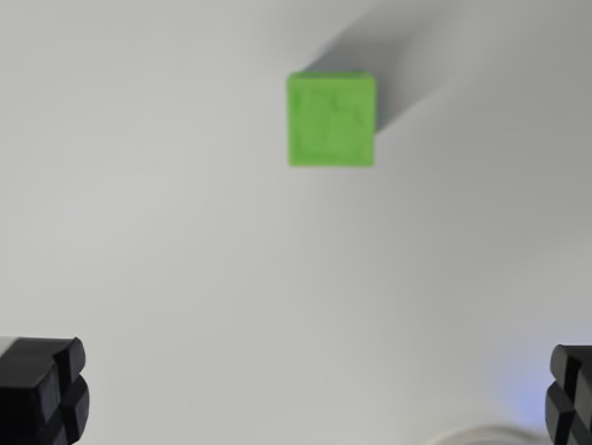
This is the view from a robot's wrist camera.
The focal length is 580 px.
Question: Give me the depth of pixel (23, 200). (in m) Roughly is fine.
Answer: about 0.50 metres

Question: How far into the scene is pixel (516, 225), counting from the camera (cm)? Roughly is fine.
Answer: about 48 centimetres

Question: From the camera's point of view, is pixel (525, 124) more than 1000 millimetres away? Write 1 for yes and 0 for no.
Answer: 0

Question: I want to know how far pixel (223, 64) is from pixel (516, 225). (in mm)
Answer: about 270 millimetres

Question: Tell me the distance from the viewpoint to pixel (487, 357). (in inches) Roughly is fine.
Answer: about 20 inches

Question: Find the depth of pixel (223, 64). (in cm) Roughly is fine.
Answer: about 45 centimetres

